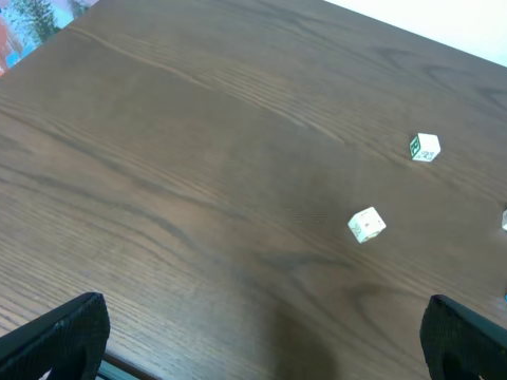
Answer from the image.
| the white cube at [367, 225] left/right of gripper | right |
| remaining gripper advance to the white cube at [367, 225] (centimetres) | 29.3 |
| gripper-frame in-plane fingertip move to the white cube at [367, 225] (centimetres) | right by 13.0, down by 15.5 |
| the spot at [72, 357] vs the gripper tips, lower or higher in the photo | lower |
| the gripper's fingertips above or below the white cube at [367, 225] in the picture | below |
